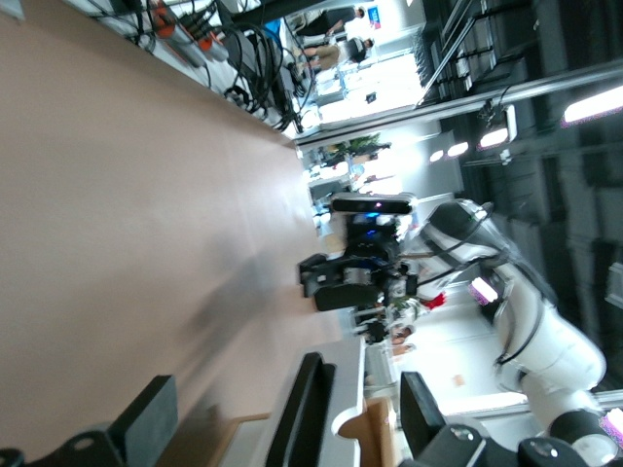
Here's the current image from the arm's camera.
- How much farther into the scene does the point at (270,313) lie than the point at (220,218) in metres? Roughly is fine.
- 0.14 m
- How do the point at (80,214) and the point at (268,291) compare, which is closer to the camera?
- The point at (80,214)
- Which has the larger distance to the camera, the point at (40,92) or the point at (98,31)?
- The point at (98,31)
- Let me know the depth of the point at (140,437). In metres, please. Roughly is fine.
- 0.12 m
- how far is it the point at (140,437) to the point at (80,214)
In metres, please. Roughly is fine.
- 0.26 m
